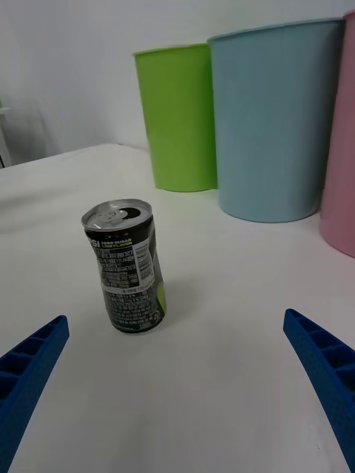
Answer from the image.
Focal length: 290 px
Q1. Grasp planning: width of the can seen at column 123, row 240 in millimeters? Answer in JSON.
A1. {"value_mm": 45}

Q2. How far are the can seen at column 123, row 240 and the light blue bin seen at column 274, row 106 from each other in millimeters? Answer in JSON.
A2. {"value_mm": 234}

Q3. Need the farther of the light blue bin seen at column 274, row 106 and the lime green bin seen at column 177, row 97 from the camera. Answer in JSON.
A3. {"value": "lime green bin"}

Q4. The can seen at column 123, row 240, length end to end in millimeters? Answer in JSON.
A4. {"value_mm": 112}

Q5. Checking: how far is the can seen at column 123, row 240 from my camera right now in millimeters? Answer in JSON.
A5. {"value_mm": 201}

